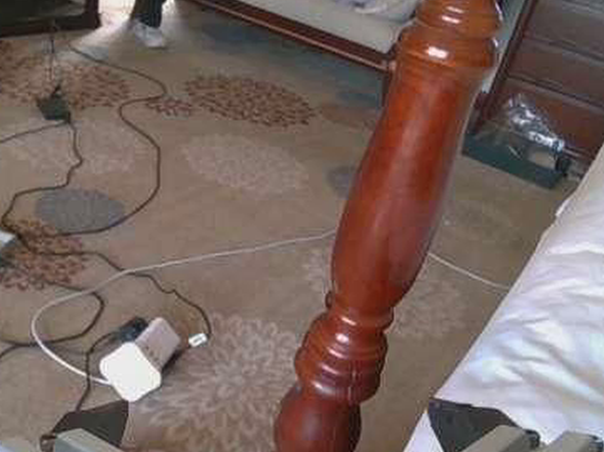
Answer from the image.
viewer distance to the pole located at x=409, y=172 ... 0.64 m
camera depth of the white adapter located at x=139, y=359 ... 1.21 m
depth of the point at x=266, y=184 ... 2.21 m
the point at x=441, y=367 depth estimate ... 1.59 m
